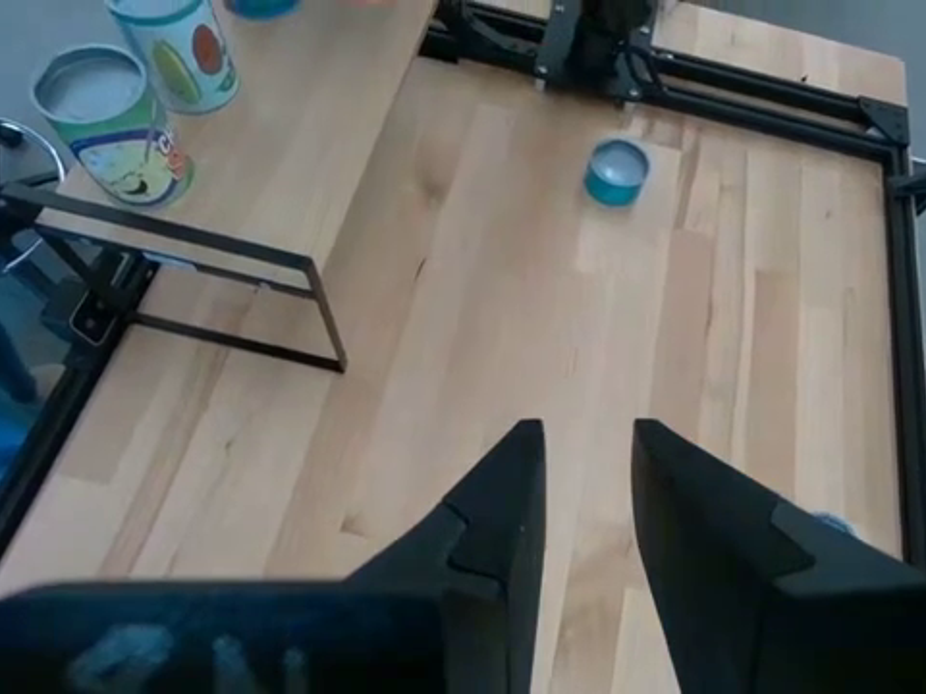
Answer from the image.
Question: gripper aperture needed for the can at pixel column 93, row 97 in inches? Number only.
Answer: 2.4

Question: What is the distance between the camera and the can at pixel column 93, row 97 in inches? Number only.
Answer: 14.7

